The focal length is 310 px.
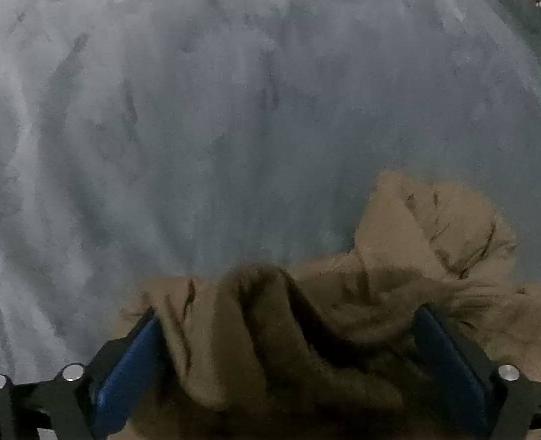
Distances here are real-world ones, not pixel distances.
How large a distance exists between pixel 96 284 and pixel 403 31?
51.6cm

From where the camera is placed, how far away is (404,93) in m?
0.333

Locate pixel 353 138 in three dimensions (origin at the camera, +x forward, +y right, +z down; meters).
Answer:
(0.274, 0.077, -0.076)

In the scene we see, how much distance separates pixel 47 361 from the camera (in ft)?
0.486

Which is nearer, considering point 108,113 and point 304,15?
point 108,113

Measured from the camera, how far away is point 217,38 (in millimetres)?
248

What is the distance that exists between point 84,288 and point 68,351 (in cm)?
4.5

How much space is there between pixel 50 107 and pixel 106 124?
0.055 meters

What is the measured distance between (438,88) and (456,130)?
0.072 m

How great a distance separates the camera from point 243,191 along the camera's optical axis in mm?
219

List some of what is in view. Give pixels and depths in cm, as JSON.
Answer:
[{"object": "brown padded jacket", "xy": [430, 265], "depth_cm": 19.6}, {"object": "grey bed cover", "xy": [190, 104], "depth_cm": 22.0}]

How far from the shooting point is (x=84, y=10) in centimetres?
20.5

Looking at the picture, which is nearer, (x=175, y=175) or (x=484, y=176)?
(x=175, y=175)

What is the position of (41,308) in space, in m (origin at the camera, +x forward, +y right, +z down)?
(0.156, -0.152, 0.057)

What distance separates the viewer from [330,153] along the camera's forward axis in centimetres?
25.8

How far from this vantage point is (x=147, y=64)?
215mm

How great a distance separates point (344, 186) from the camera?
9.96 inches

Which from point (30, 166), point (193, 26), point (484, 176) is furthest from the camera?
point (484, 176)
